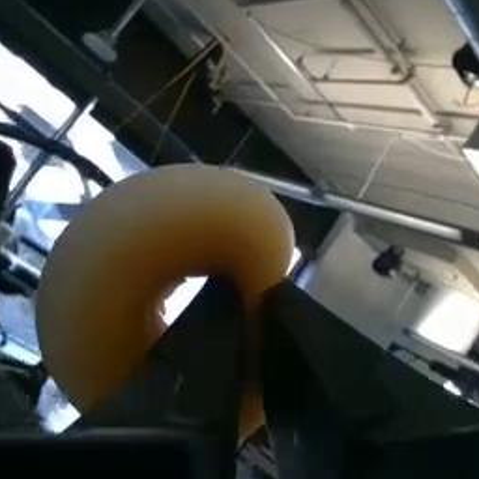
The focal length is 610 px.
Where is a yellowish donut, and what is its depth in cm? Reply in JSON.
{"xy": [180, 223], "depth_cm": 10.4}
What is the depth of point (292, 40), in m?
4.26
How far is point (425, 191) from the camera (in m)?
4.51
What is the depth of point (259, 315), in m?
0.10
